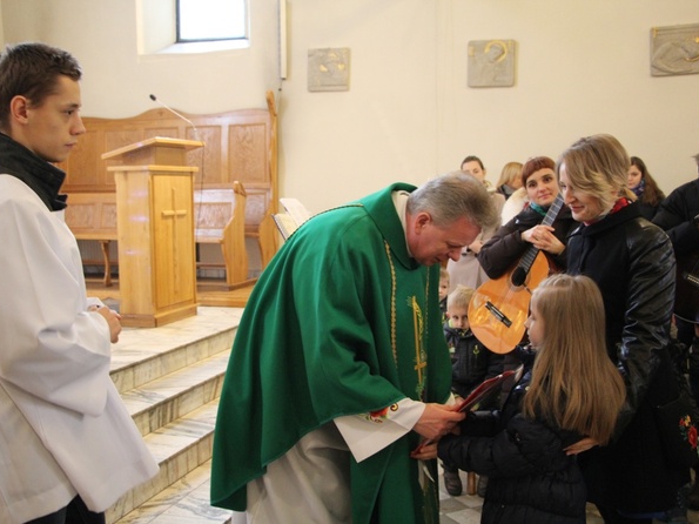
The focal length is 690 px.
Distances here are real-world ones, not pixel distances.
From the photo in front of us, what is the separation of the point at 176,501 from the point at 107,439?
183 cm

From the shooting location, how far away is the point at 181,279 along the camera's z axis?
17.6 feet

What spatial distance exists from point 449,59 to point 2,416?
691cm

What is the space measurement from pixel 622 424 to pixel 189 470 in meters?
2.40

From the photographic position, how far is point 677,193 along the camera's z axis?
3.69 m

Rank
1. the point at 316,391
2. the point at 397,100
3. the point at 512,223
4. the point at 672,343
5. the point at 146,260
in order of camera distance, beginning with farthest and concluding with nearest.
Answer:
the point at 397,100 → the point at 146,260 → the point at 512,223 → the point at 672,343 → the point at 316,391

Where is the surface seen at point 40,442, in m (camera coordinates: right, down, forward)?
(-0.70, 0.41, 1.54)

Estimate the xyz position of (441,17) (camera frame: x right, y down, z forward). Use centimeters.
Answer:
(102, -272, 764)

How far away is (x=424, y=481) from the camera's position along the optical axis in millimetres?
2029

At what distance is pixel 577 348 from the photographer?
6.64 ft

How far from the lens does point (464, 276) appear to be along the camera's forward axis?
4.36 metres

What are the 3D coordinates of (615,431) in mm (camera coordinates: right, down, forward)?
(808, 516, 2103)

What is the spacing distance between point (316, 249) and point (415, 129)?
6.25 meters

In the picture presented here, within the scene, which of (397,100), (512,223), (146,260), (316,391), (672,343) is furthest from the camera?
(397,100)

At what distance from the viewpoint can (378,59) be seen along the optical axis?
310 inches

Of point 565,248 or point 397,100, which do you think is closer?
point 565,248

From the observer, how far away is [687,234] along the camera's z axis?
3.24 metres

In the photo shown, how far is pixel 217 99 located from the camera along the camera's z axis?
8373 millimetres

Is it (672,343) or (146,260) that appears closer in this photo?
(672,343)

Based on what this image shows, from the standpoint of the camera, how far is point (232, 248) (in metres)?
7.16

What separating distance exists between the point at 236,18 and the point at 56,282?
26.0 feet

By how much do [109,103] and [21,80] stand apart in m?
7.64

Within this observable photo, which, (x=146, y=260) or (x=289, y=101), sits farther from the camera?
(x=289, y=101)
